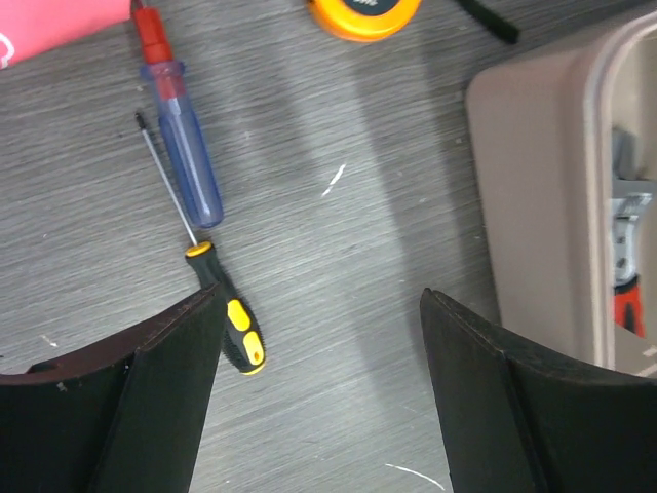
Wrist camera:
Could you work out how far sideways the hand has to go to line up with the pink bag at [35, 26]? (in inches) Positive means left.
4.2

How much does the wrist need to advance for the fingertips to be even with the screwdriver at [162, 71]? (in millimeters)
98

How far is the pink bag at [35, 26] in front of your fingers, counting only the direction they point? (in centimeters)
7.4

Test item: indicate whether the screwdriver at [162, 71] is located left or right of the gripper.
left

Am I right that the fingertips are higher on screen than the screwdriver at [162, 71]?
no

